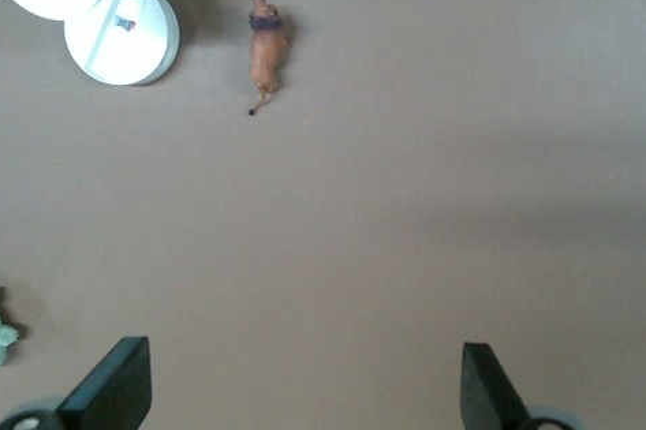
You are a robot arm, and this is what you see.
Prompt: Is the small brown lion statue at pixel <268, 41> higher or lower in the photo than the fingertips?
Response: Higher.

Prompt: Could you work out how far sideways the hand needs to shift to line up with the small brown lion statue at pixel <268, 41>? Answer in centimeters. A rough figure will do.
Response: 7 centimeters left.

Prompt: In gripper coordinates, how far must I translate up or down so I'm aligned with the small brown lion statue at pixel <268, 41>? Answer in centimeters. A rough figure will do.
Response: 16 centimeters up.

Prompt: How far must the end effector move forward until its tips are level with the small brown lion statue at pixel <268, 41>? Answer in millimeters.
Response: Around 402 millimeters.

